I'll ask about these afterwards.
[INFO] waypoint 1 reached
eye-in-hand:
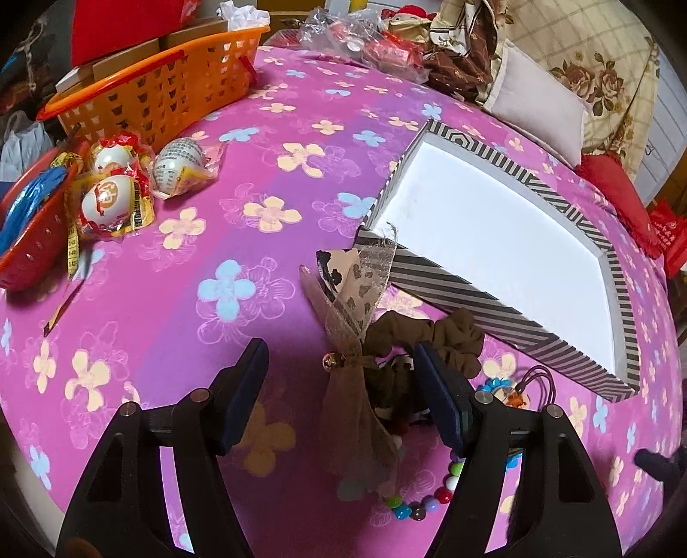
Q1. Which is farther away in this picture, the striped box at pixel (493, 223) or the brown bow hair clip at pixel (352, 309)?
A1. striped box

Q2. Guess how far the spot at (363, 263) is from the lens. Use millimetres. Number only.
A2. 134

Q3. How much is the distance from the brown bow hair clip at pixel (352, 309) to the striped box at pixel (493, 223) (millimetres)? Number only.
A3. 192

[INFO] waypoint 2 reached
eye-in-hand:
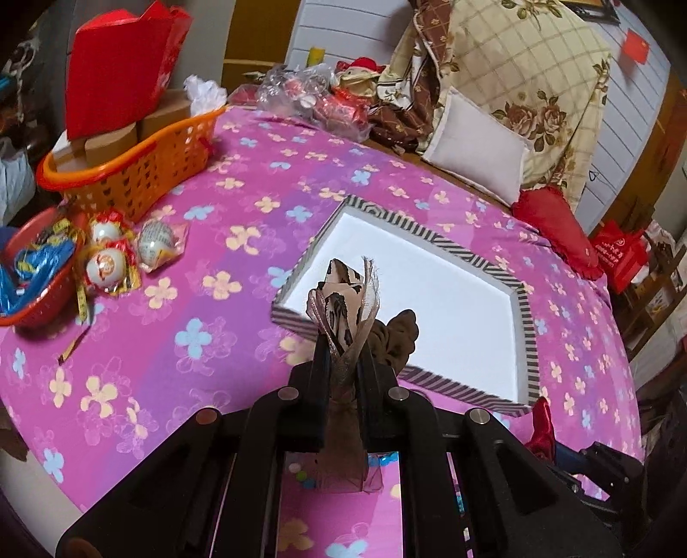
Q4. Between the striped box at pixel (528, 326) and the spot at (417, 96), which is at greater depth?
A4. spot at (417, 96)

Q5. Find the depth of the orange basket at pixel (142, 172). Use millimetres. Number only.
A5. 258

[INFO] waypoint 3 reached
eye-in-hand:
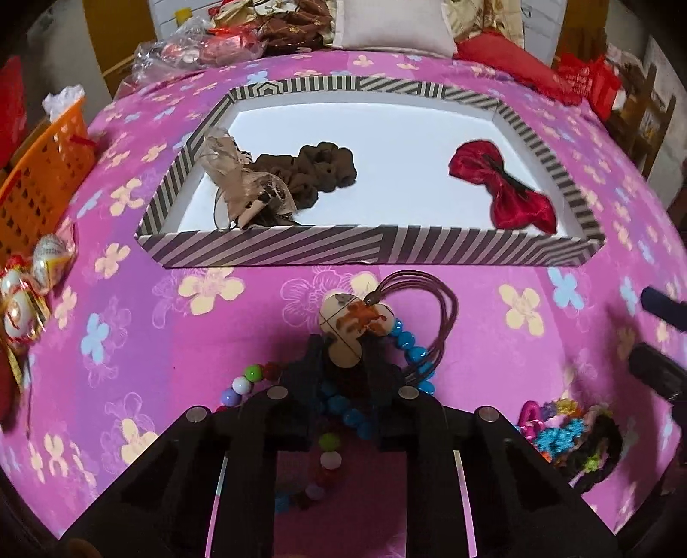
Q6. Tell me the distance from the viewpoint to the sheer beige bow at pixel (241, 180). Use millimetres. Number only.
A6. 120

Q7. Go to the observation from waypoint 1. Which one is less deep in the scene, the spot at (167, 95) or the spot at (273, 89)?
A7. spot at (167, 95)

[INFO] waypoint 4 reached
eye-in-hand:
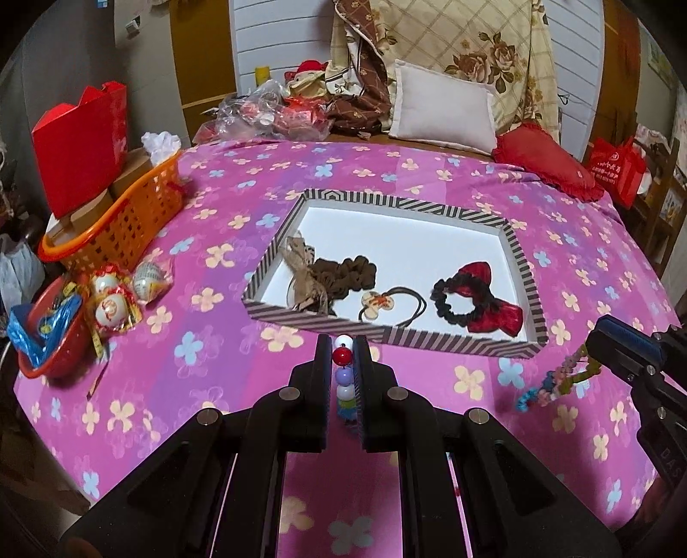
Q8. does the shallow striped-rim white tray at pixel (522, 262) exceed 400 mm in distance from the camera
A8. No

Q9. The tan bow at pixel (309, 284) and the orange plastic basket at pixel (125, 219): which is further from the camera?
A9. orange plastic basket

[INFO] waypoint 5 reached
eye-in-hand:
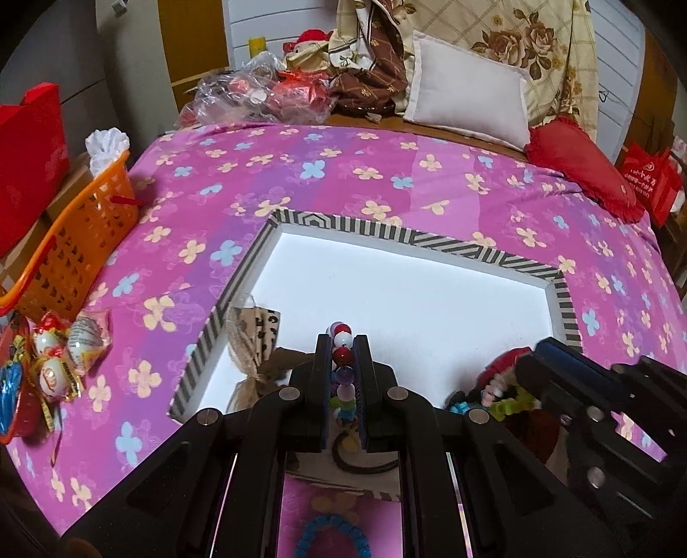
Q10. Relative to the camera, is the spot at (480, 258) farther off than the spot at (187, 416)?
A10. Yes

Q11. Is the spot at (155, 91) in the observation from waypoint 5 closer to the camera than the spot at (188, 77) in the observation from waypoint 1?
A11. No

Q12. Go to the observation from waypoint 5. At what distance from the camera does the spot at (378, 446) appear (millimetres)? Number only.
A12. 67

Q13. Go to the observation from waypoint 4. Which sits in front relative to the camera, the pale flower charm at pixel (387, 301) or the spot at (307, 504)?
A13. spot at (307, 504)

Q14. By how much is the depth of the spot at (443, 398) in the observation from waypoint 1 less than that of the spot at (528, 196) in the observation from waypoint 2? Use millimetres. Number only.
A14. 696

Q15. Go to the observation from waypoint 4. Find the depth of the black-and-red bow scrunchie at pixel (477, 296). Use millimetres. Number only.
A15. 278

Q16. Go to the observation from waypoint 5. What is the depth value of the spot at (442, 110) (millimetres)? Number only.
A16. 592

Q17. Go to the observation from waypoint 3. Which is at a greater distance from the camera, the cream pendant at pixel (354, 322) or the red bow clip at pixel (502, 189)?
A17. red bow clip

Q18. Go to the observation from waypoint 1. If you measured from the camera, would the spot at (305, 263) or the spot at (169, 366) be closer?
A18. spot at (169, 366)

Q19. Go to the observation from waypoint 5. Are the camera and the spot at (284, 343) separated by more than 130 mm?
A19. Yes

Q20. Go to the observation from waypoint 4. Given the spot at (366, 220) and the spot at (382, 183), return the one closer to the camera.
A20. spot at (366, 220)

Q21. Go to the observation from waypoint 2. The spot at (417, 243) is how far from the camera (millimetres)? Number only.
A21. 398

